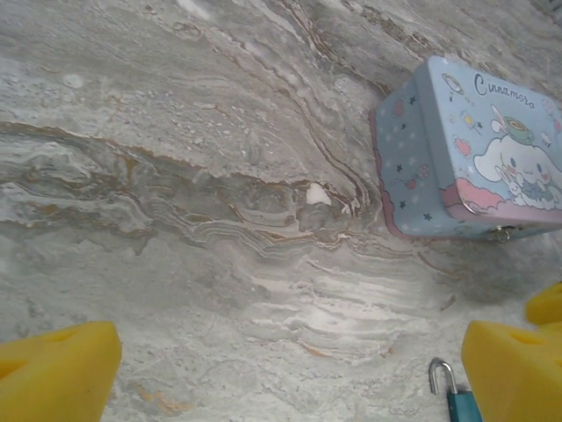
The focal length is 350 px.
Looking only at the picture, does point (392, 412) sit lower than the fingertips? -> Yes.
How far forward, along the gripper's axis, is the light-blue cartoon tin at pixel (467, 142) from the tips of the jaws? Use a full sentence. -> Along where the gripper points, the separation between its tips and the light-blue cartoon tin at pixel (467, 142) is 0.174 meters.
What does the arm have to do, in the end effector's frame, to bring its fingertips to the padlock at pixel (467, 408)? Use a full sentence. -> Using the gripper's own axes, the move from the fingertips to the padlock at pixel (467, 408) is 0.137 meters right, 0.171 meters down and 0.097 meters forward.
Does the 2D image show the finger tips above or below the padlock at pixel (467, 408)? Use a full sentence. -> The finger tips appear above the padlock at pixel (467, 408) in the 2D image.
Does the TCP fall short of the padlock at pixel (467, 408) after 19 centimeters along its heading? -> no
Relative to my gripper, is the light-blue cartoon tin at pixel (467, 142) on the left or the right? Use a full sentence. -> In this image, the light-blue cartoon tin at pixel (467, 142) sits on the gripper's right.
